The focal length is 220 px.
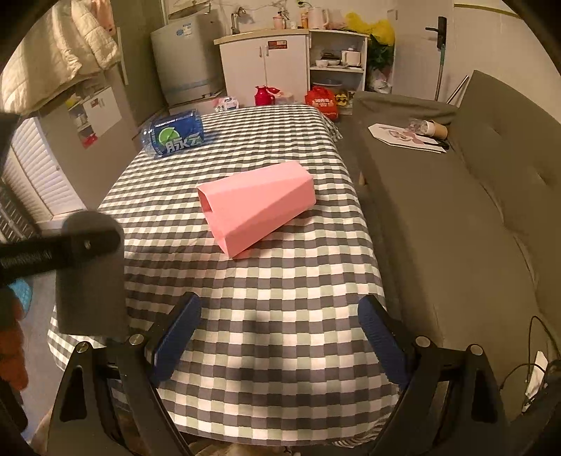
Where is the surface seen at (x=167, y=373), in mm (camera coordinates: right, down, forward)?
(-45, 54, 64)

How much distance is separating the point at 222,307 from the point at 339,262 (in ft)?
0.35

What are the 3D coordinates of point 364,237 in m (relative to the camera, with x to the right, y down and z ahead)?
(0.082, 0.002, 0.201)

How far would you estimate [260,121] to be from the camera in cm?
39.6

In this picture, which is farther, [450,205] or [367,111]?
[367,111]

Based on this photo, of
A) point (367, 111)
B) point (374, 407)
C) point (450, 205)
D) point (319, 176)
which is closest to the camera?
point (374, 407)

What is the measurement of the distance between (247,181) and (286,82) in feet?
5.87

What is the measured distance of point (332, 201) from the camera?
0.23 metres

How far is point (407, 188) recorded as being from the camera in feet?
1.80

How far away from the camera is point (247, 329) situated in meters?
0.15

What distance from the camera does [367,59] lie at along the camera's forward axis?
1.32 metres

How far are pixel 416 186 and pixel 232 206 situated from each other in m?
0.61

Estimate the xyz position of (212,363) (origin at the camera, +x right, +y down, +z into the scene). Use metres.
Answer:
(-0.052, 0.097, 0.137)

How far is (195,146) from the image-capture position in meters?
0.35

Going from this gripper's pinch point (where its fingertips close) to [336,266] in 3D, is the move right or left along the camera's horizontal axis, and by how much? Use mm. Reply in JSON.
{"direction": "right", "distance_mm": 47}

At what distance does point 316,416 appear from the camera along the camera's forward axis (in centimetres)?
10.8

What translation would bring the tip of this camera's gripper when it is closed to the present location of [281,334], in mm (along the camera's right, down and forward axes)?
(-1, 38, 22)

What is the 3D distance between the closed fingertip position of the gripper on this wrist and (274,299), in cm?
4.4

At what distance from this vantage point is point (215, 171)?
29.1cm

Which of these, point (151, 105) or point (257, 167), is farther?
point (151, 105)

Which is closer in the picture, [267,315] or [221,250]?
[267,315]

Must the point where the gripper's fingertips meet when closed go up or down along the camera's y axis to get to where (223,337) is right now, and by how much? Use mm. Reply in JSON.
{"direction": "down", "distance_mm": 43}

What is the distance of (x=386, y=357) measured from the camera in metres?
0.07

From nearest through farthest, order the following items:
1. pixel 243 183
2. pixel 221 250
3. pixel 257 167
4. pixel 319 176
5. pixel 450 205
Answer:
pixel 243 183 < pixel 221 250 < pixel 319 176 < pixel 257 167 < pixel 450 205

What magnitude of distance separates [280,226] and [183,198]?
0.15 metres

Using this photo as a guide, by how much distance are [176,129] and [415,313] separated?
58.8 cm

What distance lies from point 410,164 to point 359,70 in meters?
1.43
